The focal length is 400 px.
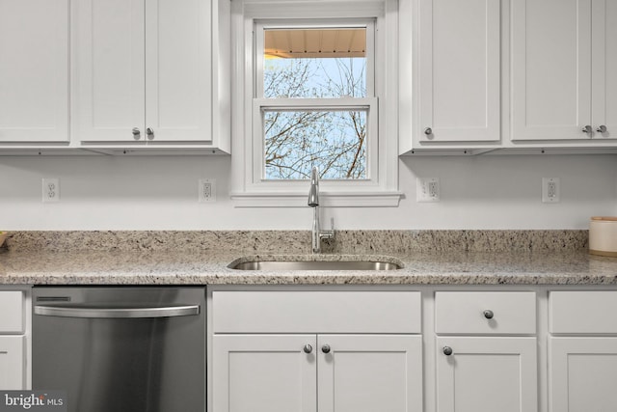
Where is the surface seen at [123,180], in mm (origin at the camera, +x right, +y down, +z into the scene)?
(-958, -130, 2082)

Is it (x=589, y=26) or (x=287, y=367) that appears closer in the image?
(x=287, y=367)

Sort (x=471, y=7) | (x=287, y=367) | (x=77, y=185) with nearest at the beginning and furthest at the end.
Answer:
1. (x=287, y=367)
2. (x=471, y=7)
3. (x=77, y=185)

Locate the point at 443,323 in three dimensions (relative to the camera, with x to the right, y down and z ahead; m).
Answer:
(0.49, 0.42, 1.44)

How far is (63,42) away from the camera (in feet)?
5.74

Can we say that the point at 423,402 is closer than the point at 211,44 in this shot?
Yes

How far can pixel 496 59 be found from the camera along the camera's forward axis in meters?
1.72

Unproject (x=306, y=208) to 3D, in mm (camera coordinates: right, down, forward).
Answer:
(-13, 15, 2086)

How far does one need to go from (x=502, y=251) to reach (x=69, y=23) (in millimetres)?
2280

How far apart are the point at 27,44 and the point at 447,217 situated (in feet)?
6.93

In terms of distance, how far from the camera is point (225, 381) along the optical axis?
1.44m

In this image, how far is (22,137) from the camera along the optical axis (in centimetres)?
176

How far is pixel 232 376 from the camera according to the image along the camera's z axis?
1.44m

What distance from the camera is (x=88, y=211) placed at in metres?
2.08

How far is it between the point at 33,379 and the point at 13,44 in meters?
1.40

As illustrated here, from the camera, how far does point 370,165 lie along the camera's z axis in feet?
6.96

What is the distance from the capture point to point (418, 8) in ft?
5.69

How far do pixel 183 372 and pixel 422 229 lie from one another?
1302mm

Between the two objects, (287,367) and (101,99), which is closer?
(287,367)

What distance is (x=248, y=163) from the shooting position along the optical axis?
82.4 inches

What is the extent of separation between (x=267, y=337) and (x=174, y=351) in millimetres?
336

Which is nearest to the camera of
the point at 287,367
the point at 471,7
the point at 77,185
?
the point at 287,367

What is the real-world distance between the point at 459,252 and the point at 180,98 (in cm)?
151
